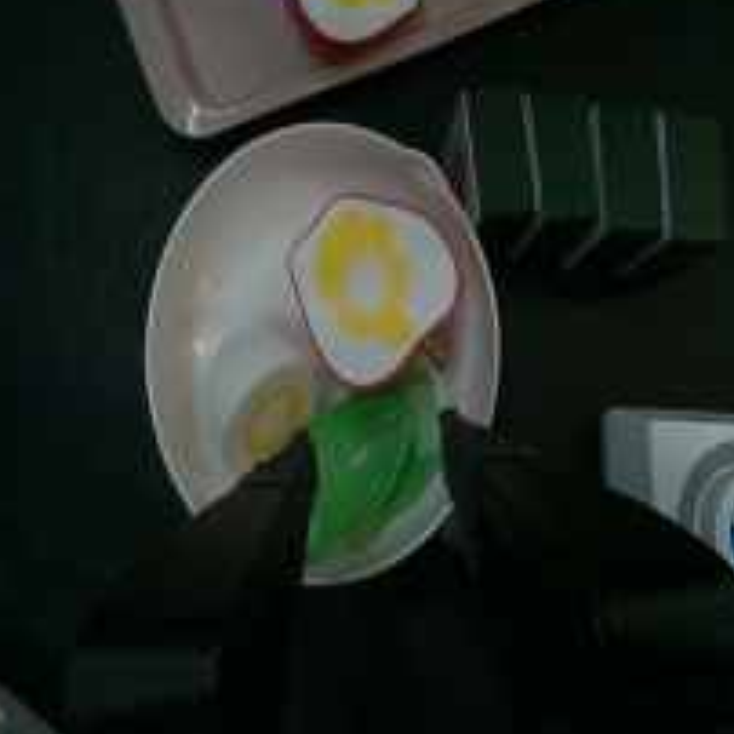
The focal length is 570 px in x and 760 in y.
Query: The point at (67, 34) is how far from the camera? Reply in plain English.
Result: Looks like 0.218 m.
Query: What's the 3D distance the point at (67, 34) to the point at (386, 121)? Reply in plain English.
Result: Somewhere around 0.129 m.
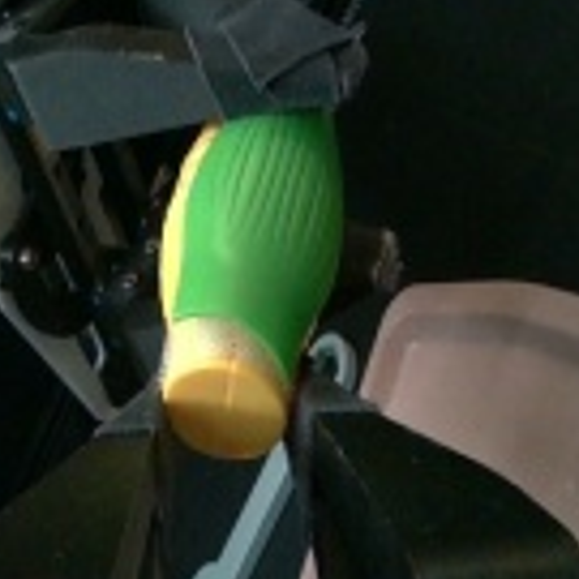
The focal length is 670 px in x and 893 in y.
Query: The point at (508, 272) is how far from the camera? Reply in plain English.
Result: Looks like 0.308 m.
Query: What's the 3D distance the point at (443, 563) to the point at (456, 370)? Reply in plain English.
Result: Somewhere around 0.241 m.
